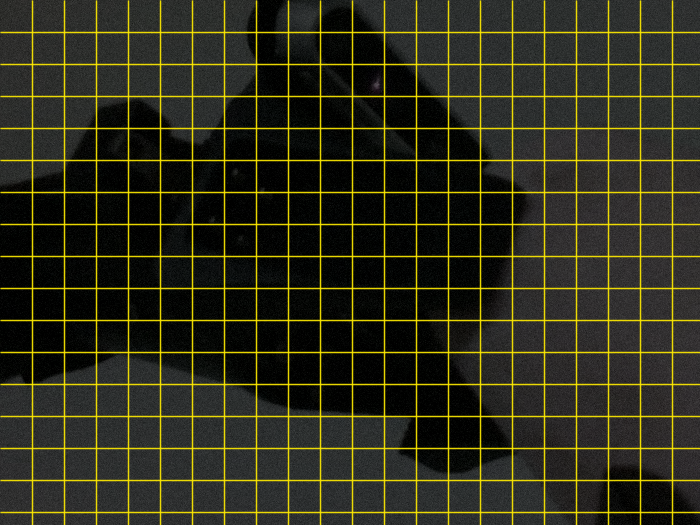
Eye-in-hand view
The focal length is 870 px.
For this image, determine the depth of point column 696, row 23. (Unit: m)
about 0.624 m
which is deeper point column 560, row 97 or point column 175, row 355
point column 560, row 97
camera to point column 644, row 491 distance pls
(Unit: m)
about 0.106 m
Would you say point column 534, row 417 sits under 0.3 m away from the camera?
yes
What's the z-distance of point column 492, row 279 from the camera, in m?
about 0.154 m
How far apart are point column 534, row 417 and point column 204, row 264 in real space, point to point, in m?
about 0.073 m
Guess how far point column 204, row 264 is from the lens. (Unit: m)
about 0.179 m
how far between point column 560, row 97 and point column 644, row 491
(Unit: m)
about 0.555 m
